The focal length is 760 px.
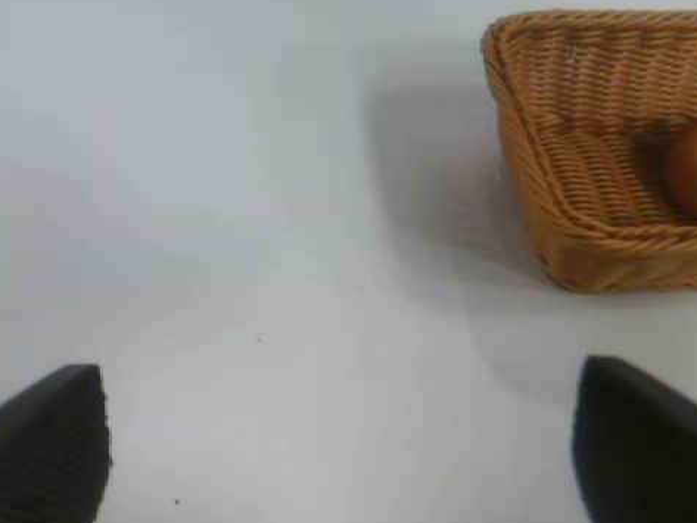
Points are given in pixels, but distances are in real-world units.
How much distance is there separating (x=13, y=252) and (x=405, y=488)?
0.267 m

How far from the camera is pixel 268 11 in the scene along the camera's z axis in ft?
2.015

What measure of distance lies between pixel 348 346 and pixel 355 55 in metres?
0.260

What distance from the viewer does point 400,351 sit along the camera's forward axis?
1.411ft

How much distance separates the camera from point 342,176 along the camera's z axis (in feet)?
1.670

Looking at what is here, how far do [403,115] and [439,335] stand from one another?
18.5 cm

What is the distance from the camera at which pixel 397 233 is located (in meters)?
0.482

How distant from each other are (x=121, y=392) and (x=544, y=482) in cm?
22.4

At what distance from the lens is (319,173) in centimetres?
51.0

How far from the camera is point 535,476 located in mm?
391

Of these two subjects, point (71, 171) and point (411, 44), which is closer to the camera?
point (71, 171)

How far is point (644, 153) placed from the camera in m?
0.513

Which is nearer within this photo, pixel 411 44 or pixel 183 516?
pixel 183 516

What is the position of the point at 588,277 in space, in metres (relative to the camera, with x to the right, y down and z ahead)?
(0.133, 0.009, 0.422)

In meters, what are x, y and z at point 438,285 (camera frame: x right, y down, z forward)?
(0.054, 0.014, 0.460)

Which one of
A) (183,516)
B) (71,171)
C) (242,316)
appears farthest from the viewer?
(71,171)

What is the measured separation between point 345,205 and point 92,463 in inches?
15.13

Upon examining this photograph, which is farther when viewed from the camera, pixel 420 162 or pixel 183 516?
pixel 420 162

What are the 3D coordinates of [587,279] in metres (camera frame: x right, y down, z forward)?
(0.133, 0.010, 0.425)

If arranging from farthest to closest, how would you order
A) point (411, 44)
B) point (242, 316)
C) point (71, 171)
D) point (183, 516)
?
point (411, 44), point (71, 171), point (242, 316), point (183, 516)

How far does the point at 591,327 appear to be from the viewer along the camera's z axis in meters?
0.447

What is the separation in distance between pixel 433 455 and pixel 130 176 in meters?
0.264

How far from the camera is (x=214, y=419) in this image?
39.8 centimetres
